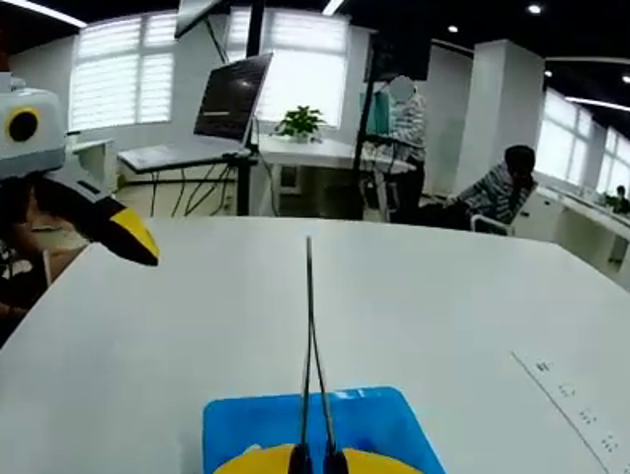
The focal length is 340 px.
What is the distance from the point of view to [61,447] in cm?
15.5

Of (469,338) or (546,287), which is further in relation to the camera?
(546,287)

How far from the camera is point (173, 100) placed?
3943 mm

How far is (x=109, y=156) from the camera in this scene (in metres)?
3.584

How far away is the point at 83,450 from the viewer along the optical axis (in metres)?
0.160

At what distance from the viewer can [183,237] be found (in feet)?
1.802

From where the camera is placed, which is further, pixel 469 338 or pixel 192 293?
pixel 192 293

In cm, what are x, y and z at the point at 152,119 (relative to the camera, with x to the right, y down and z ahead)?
(-213.7, -165.1, 397.7)

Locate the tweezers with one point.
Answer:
(312, 345)

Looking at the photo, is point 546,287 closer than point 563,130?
Yes

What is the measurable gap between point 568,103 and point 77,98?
7412mm

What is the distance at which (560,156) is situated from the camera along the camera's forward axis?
14.075ft

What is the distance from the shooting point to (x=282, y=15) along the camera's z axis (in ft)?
12.384

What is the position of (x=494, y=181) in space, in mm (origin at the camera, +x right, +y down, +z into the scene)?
(1125, -390, 1915)

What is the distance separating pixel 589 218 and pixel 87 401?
3.368 meters

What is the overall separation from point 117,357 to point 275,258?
0.930 feet

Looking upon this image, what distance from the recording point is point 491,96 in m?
3.566

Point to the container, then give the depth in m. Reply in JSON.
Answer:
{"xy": [237, 428], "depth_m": 0.169}

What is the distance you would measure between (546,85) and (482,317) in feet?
18.152
